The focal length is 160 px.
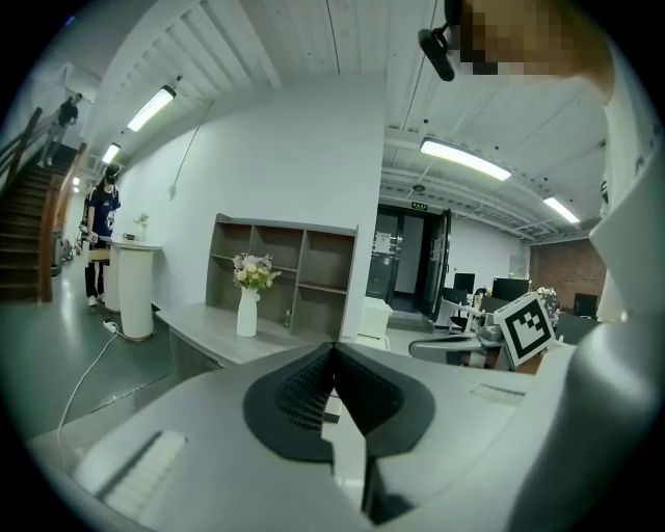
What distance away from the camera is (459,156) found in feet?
3.78

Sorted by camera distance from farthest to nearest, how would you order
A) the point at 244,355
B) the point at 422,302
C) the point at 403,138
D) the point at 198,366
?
the point at 422,302 → the point at 403,138 → the point at 198,366 → the point at 244,355

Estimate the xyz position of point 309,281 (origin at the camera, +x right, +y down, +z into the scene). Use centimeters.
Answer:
(-13.0, 9.1, 86.5)

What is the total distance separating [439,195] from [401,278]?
1.98 meters

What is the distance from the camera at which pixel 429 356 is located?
0.17 m

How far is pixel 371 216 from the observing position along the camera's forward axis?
837mm

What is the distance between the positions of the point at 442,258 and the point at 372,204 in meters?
2.62

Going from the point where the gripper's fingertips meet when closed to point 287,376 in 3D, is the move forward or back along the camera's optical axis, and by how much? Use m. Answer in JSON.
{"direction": "back", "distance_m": 0.047}

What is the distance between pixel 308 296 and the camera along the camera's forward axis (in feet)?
2.85

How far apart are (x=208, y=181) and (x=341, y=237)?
1239 mm

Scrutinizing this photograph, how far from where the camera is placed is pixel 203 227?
1.01m

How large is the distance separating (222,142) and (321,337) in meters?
1.75

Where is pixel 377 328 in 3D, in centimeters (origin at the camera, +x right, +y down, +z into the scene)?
(37.1, 52.6, 120.7)

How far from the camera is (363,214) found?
842mm

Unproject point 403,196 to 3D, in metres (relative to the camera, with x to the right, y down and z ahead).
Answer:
(1.436, -1.371, 2.862)

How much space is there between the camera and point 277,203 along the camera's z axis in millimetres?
913

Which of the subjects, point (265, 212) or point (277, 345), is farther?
point (265, 212)

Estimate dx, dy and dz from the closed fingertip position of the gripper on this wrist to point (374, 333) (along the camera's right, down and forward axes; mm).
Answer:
(340, 511, 1102)

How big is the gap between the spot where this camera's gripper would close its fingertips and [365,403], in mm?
48

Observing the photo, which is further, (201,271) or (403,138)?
(403,138)

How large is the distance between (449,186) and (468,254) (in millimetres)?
1634

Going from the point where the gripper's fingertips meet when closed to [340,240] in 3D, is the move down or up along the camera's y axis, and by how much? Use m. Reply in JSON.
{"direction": "up", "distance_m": 0.186}

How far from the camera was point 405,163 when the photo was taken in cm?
206.8

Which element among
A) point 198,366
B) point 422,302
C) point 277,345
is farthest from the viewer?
point 422,302

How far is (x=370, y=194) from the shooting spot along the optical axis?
83.9 centimetres

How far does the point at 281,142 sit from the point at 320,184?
49.0cm
